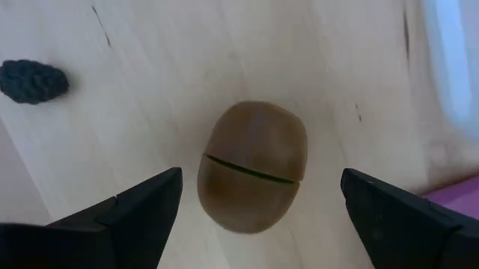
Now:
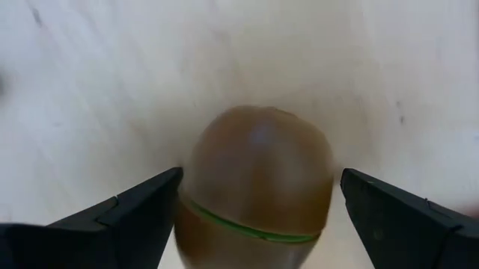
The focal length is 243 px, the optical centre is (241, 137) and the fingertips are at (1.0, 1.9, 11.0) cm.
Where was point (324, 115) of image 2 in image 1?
[303, 113]
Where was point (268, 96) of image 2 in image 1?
[263, 97]
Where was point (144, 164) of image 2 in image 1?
[175, 153]
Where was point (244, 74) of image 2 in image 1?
[247, 82]
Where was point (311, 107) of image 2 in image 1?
[294, 106]
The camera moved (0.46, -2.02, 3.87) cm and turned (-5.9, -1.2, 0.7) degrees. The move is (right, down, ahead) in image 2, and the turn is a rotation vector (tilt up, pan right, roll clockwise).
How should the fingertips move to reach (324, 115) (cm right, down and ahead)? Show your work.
Same point in image 1: (303, 113)
Lens distortion: small
With the camera's turn undone = (303, 113) rotated by (5.9, 1.2, -0.7) degrees = (309, 86)
Disparity in y = 86 - 115 = -29 px
Pixels from centre = 86 - 137 = -51 px
Depth = (focal length * move down - pixels from centre * move ahead) / disparity = (243 * (-2.02) - (-51) * 3.87) / (-29) = (-490.86 - (-197.37)) / (-29) = -293.49 / (-29) = 10.1 cm
Right of the camera = (x - centre x) * depth / focal length = (324 - 241) * 10.1 / 243 = 3.4 cm
Down from the camera = (y - centre y) * depth / focal length = (115 - 137) * 10.1 / 243 = -0.9 cm
From the fingertips = (right, down, depth) - fingertips = (3.4, -0.9, 10.1) - (1.0, 1.9, 11.0) = (2.4, -2.8, -0.9) cm
Would closing now pinch that exact spot? no
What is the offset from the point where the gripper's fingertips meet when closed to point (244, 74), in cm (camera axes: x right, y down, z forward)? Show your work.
Same point in image 1: (247, 82)
Lens distortion: small
With the camera's turn undone = (247, 82) rotated by (5.9, 1.2, -0.7) degrees = (252, 55)
Disparity in y = 55 - 74 = -19 px
Pixels from centre = 55 - 137 = -82 px
Depth = (focal length * move down - pixels from centre * move ahead) / disparity = (243 * (-2.02) - (-82) * 3.87) / (-19) = (-490.86 - (-317.34)) / (-19) = -173.52 / (-19) = 9.1 cm
Right of the camera = (x - centre x) * depth / focal length = (244 - 241) * 9.1 / 243 = 0.1 cm
Down from the camera = (y - centre y) * depth / focal length = (74 - 137) * 9.1 / 243 = -2.4 cm
From the fingertips = (right, down, depth) - fingertips = (0.1, -2.4, 9.1) - (1.0, 1.9, 11.0) = (-0.9, -4.3, -1.9) cm
Would closing now pinch that exact spot? no
